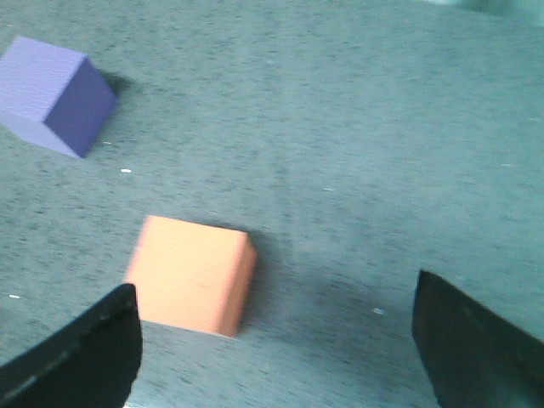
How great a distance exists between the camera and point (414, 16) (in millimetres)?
371

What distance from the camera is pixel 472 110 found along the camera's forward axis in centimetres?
33.4

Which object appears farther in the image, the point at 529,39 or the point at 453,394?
the point at 529,39

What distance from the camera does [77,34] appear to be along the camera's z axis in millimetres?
382

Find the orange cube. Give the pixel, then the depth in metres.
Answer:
[191, 273], 0.238 metres

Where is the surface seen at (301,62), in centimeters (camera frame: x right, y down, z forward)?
(2.8, -11.3, 36.0)

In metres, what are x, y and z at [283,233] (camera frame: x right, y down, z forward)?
(0.010, 0.029, 0.306)

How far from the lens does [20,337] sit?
0.951 ft

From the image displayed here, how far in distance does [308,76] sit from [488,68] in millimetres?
148

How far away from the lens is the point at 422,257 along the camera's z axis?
294mm

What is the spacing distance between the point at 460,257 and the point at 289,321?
12.7 centimetres

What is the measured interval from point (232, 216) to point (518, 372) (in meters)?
0.253

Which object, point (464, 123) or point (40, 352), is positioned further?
point (464, 123)

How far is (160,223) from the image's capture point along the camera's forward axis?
249mm

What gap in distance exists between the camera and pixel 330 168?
32.3 centimetres

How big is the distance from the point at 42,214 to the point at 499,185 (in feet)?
1.126

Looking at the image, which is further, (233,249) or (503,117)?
(503,117)

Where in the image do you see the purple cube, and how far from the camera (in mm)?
(56, 94), 286 mm

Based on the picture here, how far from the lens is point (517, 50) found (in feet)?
1.156
